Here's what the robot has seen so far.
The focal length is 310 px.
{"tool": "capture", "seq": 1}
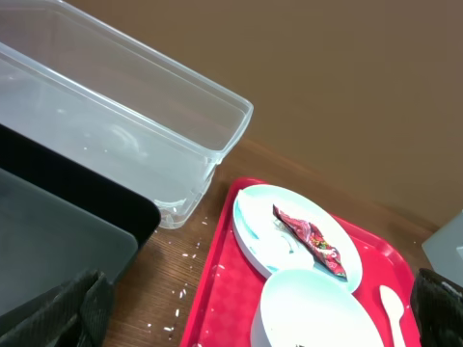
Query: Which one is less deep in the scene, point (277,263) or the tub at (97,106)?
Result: the tub at (97,106)
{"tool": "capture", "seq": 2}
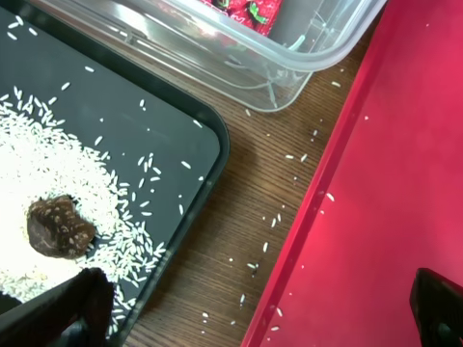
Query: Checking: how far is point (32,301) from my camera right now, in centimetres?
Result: 7.6cm
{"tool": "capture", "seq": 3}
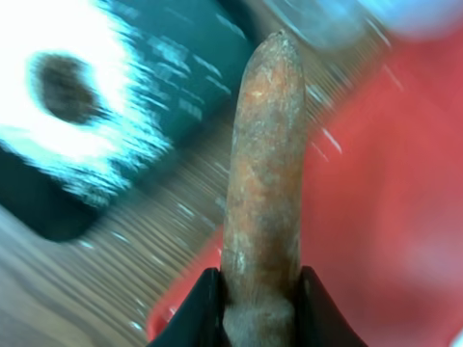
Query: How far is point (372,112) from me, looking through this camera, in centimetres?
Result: 21.2cm
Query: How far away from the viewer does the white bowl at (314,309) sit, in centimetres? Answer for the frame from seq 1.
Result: 29.0cm
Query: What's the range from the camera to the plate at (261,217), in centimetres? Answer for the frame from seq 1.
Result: 41.2cm
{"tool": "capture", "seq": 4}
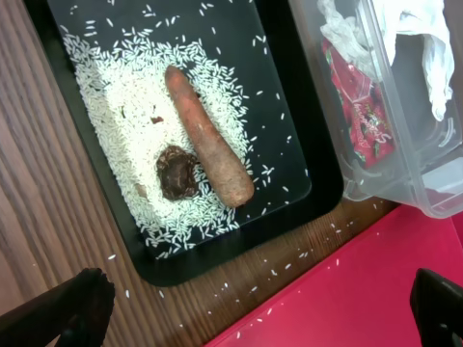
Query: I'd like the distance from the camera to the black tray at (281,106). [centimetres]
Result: 29.9cm
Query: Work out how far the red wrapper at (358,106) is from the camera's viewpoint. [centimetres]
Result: 30.2cm
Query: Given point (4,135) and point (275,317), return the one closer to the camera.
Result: point (4,135)
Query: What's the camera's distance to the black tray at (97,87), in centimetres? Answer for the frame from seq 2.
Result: 21.6cm
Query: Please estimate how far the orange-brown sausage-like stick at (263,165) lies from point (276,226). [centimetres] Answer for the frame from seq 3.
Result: 1.7cm
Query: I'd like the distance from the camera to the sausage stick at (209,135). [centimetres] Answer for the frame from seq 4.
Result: 25.6cm
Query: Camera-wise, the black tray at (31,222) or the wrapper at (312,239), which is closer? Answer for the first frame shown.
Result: the black tray
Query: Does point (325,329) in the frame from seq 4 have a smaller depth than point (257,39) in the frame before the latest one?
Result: no
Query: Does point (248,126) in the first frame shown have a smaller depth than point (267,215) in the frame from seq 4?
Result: no
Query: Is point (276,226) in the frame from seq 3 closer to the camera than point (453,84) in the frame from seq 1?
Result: yes
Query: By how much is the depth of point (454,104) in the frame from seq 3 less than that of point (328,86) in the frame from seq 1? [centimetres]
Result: 34.0cm
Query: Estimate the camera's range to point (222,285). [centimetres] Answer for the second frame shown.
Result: 22.0cm
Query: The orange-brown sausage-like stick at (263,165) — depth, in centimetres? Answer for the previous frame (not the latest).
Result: 8.5cm
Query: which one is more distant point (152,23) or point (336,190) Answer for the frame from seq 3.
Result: point (336,190)
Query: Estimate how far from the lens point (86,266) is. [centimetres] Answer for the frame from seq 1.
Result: 26.8cm
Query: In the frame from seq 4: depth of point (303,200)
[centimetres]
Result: 30.7cm
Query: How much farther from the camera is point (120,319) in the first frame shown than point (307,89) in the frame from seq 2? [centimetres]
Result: 3.9cm
